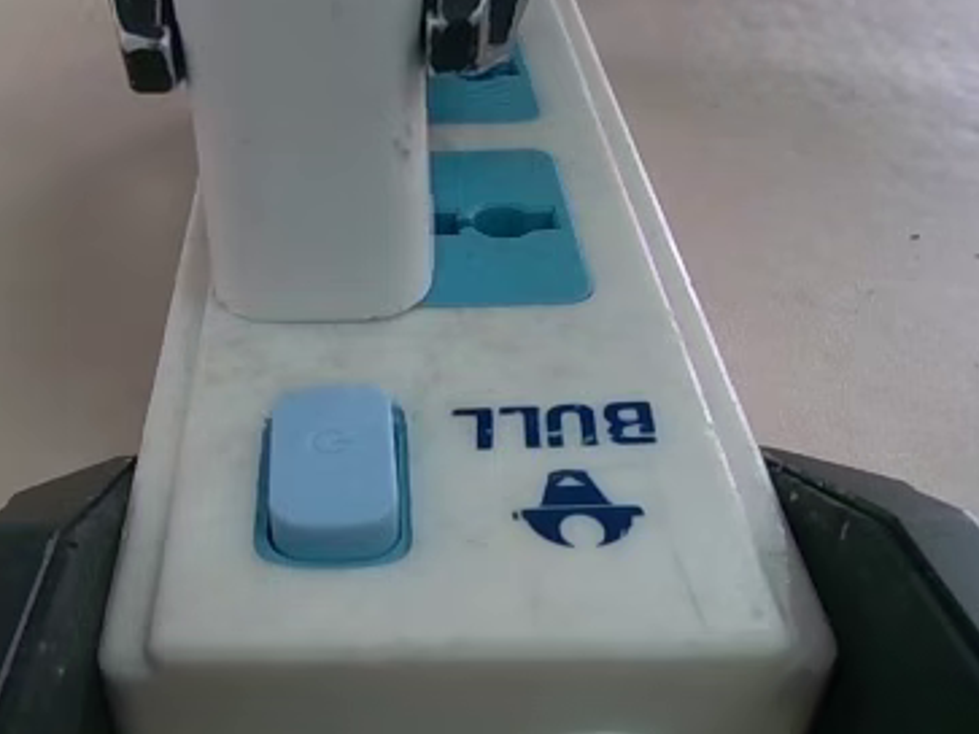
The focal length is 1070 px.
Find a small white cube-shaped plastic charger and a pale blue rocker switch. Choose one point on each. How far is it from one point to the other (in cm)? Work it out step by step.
Small white cube-shaped plastic charger: pixel (300, 33), depth ≈ 8.5 cm
Pale blue rocker switch: pixel (327, 476), depth ≈ 8.7 cm
Gap in the image plane ≈ 3.6 cm
Depth gap = 8.7 - 8.5 = 0.2 cm
Straight-line distance = √(gap in the image plane² + depth gap²) = √(3.6² + 0.2²) = 3.6 cm
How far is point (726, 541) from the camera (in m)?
0.084
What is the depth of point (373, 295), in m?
0.104
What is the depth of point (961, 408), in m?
0.147
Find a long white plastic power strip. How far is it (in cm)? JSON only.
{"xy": [554, 465], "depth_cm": 9.1}
